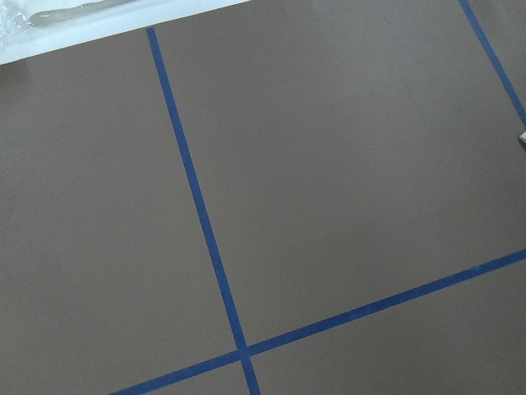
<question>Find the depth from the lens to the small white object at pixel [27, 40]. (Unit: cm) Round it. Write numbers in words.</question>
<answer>fifty-five centimetres</answer>
